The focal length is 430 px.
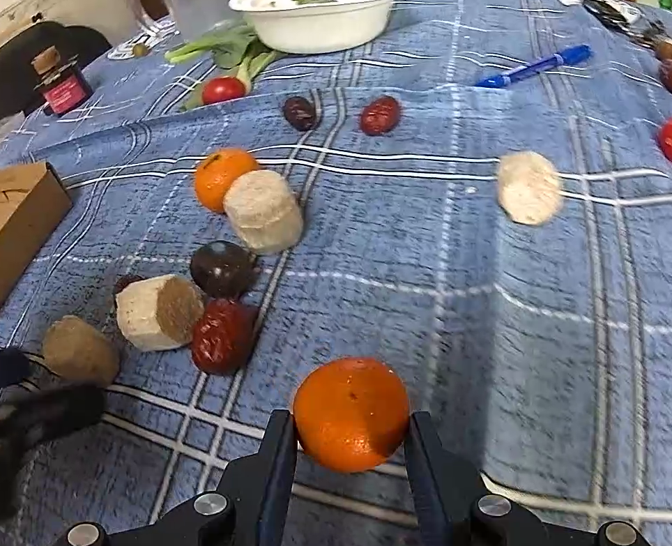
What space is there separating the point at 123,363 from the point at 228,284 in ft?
0.201

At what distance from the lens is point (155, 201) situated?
0.787ft

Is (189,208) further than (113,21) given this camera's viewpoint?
No

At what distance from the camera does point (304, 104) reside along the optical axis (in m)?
0.252

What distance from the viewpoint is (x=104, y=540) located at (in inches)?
2.26

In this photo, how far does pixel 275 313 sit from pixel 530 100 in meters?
0.197

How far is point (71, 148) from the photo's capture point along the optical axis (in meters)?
0.325

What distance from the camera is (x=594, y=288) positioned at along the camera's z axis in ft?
0.481

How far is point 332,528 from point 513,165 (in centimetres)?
15.5

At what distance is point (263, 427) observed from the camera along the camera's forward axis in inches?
5.57

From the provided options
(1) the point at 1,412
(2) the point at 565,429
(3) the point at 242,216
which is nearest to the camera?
(1) the point at 1,412

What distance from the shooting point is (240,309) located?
160mm

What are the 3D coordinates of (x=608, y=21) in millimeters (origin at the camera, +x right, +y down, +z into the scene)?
(263, -256, 304)

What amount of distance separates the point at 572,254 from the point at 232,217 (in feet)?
0.479

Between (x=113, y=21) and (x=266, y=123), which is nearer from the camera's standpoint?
(x=266, y=123)

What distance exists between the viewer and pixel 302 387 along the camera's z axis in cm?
11.8

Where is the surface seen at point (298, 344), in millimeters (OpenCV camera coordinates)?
(-14, 27, 161)

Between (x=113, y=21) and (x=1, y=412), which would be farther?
(x=113, y=21)

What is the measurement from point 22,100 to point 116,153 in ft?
3.585

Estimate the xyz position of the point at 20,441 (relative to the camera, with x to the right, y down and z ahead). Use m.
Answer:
(-0.097, 0.048, 0.096)

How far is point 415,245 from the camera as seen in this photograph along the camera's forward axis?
0.589 feet

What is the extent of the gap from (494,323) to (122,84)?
0.487 metres

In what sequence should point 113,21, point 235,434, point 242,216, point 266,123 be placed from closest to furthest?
1. point 235,434
2. point 242,216
3. point 266,123
4. point 113,21
